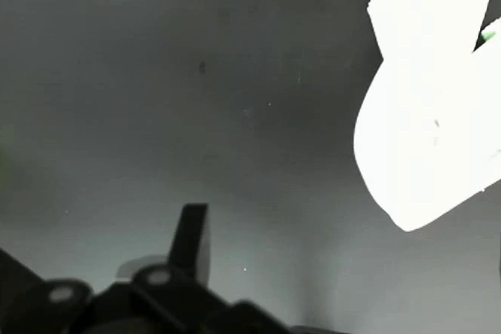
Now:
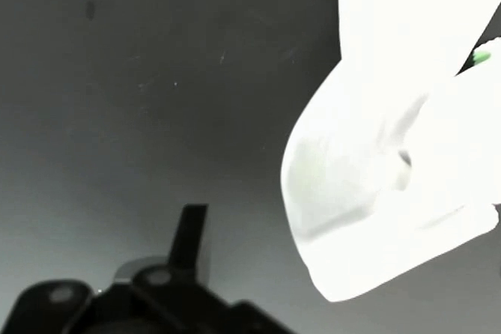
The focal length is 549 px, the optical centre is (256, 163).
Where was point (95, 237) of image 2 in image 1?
[231, 227]
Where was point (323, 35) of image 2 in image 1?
[368, 47]
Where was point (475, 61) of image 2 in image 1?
[485, 38]
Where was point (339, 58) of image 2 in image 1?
[382, 59]
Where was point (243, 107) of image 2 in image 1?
[321, 109]
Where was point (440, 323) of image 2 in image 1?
out of view
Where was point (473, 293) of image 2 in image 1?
out of view
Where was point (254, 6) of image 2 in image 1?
[313, 38]
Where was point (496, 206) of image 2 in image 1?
out of view
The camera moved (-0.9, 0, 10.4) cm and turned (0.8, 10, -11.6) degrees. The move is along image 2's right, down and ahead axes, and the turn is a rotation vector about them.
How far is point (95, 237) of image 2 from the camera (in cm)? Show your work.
In image 1: (231, 227)
Lens distortion: small
Corrected for the turn = (231, 227) rotated by (-0.8, -10, 11.6) degrees = (120, 220)
Shift in x = 120 − 95 = 25 px
Pixels from centre = 120 − 256 = -136 px
Depth = (focal length × move right − pixels from centre × move ahead) ÷ shift = (549 × (-0.9) − (-136) × 10.4) ÷ 25 = (-494.1 − (-1414.4)) ÷ 25 = 920.3 ÷ 25 = 36.8 cm
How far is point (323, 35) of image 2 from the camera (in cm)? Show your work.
In image 1: (368, 47)
Lens distortion: small
Corrected for the turn = (368, 47) rotated by (-0.8, -10, 11.6) degrees = (291, 72)
Shift in y = 72 − 35 = 37 px
Pixels from centre = 72 − 163 = -91 px
Depth = (focal length × move down − pixels from centre × move ahead) ÷ shift = (549 × 0 − (-91) × 10.4) ÷ 37 = (0 − (-946.4)) ÷ 37 = 946.4 ÷ 37 = 25.6 cm
